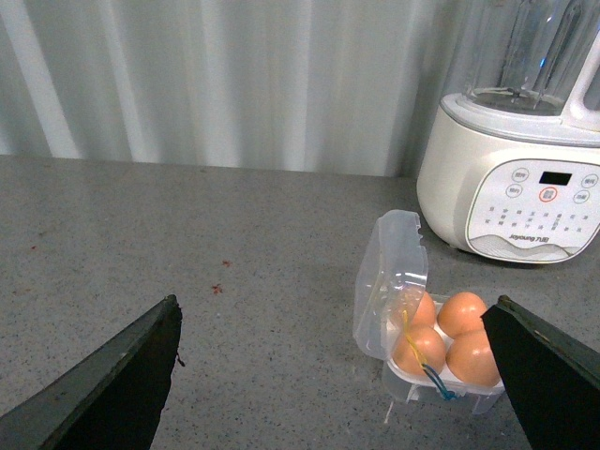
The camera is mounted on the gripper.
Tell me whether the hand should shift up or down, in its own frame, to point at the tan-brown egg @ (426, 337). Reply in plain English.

In the tool frame, pointing straight at the tan-brown egg @ (426, 337) requires the gripper to move down.

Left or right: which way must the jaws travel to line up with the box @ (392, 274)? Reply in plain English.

Aligning the TCP with the box @ (392, 274) requires a shift to the right.

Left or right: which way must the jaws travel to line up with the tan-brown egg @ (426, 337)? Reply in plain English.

Aligning the TCP with the tan-brown egg @ (426, 337) requires a shift to the right.

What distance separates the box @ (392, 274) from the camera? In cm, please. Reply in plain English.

Along the camera's viewing axis, the box @ (392, 274) is 25.0 centimeters out.

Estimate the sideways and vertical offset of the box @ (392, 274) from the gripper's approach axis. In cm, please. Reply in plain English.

The sideways and vertical offset from the gripper's axis to the box @ (392, 274) is 5.4 centimeters right and 8.1 centimeters down.

